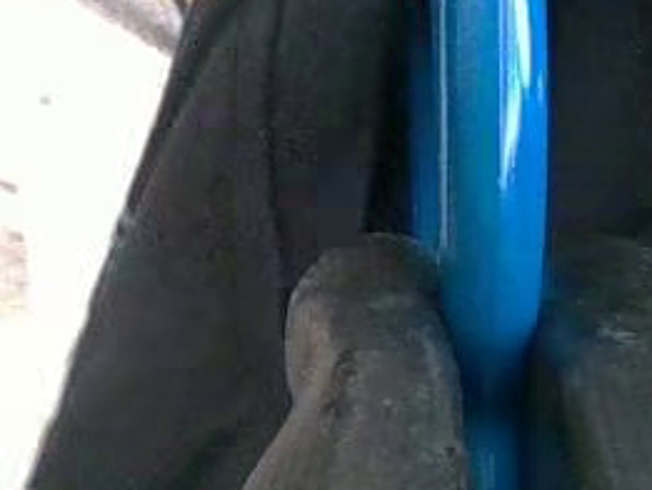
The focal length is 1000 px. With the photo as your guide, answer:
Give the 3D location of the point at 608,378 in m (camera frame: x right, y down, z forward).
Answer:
(0.020, 0.010, 0.070)

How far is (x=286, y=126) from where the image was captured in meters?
0.131

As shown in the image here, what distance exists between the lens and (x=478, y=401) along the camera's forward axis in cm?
8.4

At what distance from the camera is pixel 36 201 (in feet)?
3.110

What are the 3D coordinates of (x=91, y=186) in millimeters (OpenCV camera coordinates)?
(-223, -56, 971)

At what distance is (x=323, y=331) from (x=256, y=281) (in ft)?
0.209

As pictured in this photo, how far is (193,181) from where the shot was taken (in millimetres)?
143

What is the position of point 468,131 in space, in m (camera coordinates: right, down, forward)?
(0.012, -0.009, 0.081)

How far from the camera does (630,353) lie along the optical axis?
0.238 feet

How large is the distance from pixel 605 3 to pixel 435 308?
0.050 meters

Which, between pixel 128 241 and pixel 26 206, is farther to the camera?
pixel 26 206

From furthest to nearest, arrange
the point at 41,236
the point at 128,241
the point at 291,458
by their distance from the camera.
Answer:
the point at 41,236 → the point at 128,241 → the point at 291,458

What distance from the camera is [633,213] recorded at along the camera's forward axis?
0.127m

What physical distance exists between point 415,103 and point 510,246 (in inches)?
1.82

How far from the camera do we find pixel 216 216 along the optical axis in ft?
0.465

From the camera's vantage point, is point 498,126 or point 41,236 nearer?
point 498,126

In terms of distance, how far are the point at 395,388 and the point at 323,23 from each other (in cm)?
6.5

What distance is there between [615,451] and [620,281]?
23mm

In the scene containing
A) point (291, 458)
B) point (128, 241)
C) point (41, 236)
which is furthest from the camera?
point (41, 236)

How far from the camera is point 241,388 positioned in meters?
0.153

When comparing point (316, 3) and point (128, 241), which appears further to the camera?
point (128, 241)

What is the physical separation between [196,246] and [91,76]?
3.110 ft

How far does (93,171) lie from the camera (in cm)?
98.1
